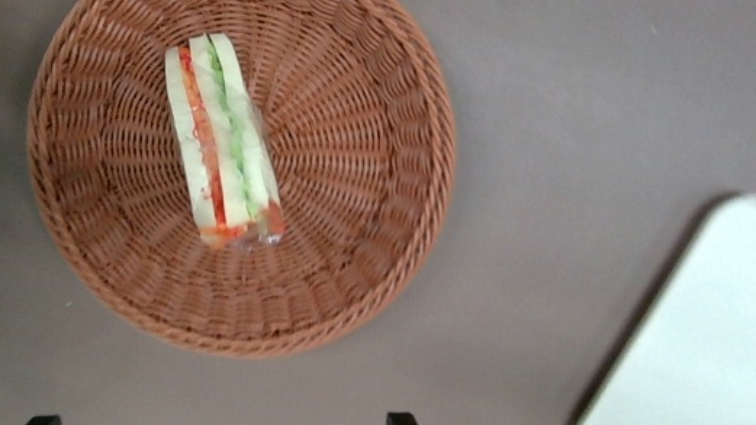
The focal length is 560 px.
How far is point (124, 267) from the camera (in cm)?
42.7
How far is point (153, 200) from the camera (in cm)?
43.8
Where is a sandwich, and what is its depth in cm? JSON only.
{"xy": [222, 144], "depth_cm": 33.7}
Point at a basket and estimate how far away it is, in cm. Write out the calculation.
Location: (372, 237)
Opposite edges: (84, 279), (401, 7)
Size in pixels = √((401 - 84)² + (279 - 7)²) = 418 px
Real size ≈ 29.0 cm
Depth = focal length · real size / size in pixels = 560 · 29.0 / 418 = 38.9 cm
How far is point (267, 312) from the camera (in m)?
0.43
